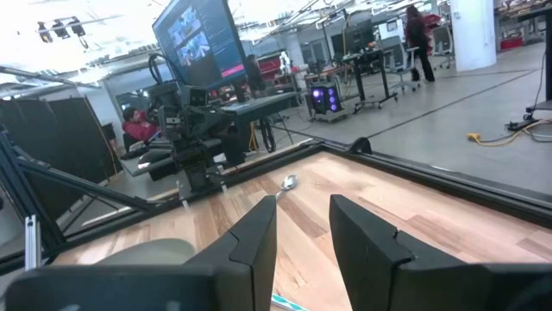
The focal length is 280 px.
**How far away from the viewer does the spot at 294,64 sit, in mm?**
5251 mm.

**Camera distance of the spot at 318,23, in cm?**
517.5 cm.

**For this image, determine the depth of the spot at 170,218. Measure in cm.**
67.3 cm.

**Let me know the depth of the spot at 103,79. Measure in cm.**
464.1 cm.

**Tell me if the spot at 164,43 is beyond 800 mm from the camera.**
Yes.

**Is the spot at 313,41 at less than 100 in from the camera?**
No.

